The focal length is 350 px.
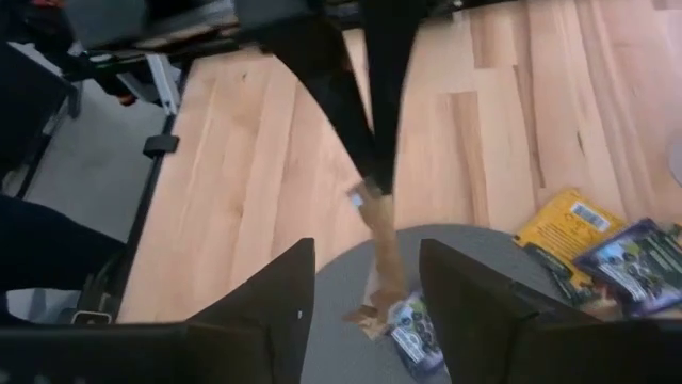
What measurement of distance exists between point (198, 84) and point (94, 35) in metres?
0.46

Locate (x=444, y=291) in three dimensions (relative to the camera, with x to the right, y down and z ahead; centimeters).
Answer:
(2.7, 2.5, 8.7)

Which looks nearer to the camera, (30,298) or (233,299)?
(233,299)

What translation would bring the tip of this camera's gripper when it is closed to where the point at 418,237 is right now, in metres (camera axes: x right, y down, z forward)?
(0.070, 0.025, 0.237)

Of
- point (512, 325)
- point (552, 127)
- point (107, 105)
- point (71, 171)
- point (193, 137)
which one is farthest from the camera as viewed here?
point (107, 105)

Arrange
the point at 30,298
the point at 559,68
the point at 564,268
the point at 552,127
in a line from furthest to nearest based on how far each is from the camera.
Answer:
the point at 30,298
the point at 559,68
the point at 552,127
the point at 564,268

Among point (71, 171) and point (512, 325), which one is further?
point (71, 171)

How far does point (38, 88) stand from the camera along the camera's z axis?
1.95 meters

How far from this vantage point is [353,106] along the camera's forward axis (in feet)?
0.41

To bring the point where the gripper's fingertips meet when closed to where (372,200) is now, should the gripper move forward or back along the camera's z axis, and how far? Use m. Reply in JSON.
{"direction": "forward", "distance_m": 0.028}

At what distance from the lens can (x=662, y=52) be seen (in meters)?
0.35

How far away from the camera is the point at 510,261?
1.031ft

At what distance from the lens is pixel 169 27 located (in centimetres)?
11.7

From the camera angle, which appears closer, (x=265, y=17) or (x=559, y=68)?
(x=265, y=17)

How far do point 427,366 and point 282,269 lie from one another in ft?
0.87

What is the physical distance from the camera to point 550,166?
33.8 cm

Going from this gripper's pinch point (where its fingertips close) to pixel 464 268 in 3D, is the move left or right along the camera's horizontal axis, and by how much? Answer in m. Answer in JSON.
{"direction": "right", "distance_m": 0.020}

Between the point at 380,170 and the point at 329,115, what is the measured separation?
0.03 metres

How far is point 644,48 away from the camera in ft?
1.17

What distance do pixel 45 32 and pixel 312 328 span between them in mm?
629

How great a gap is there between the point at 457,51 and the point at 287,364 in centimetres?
44.0

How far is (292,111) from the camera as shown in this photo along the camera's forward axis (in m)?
0.46

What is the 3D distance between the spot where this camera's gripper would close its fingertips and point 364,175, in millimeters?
40

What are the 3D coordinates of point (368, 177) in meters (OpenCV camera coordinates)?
(0.012, -0.007, 0.139)

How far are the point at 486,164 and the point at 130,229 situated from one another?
453 mm

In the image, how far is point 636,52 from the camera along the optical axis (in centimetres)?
35.8

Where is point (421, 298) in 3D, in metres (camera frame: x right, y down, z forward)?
(0.077, 0.096, 0.318)
